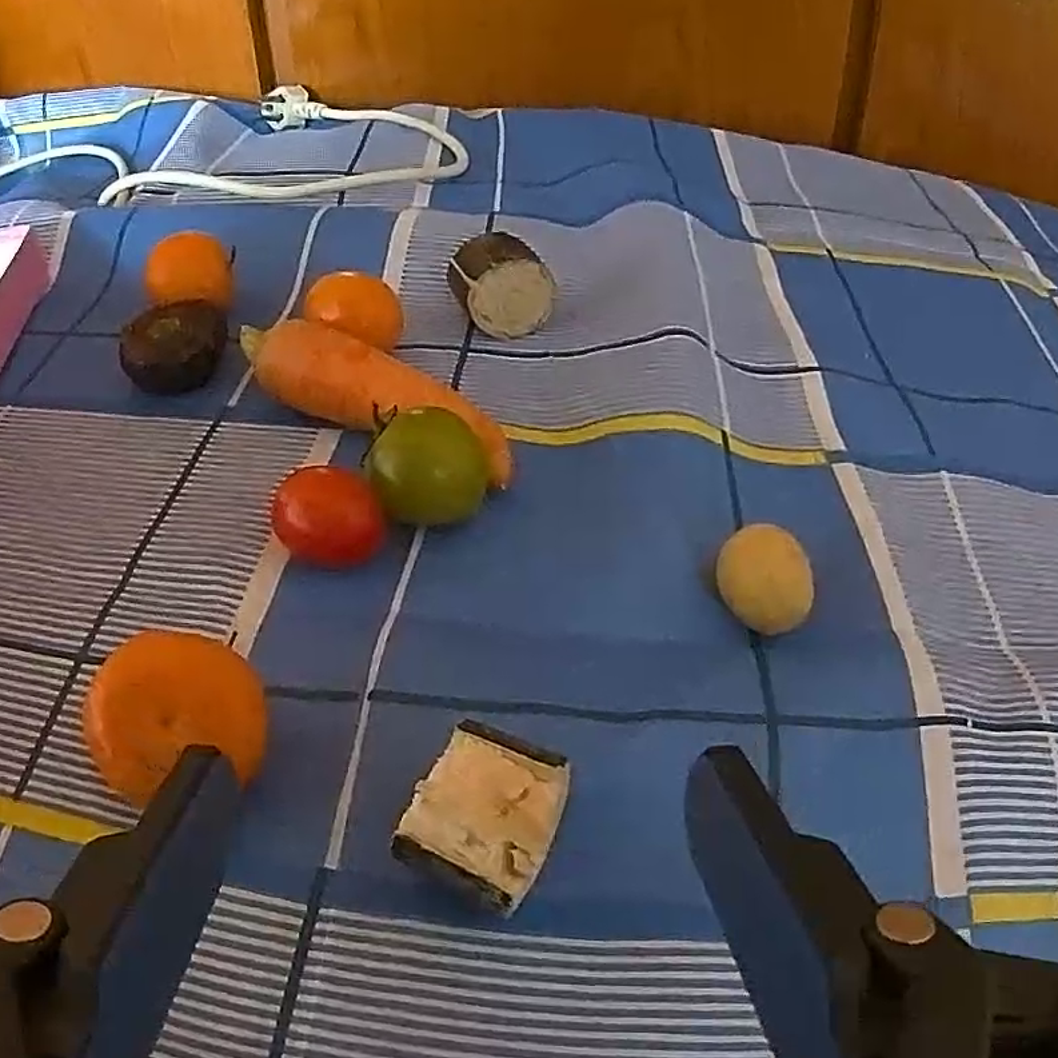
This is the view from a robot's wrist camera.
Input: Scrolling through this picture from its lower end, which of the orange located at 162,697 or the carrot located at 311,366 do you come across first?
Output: The orange.
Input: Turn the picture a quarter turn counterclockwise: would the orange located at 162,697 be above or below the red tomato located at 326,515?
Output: Below.
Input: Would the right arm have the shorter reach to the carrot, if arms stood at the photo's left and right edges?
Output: No.
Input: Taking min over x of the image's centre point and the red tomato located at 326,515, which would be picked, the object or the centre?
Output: The object.
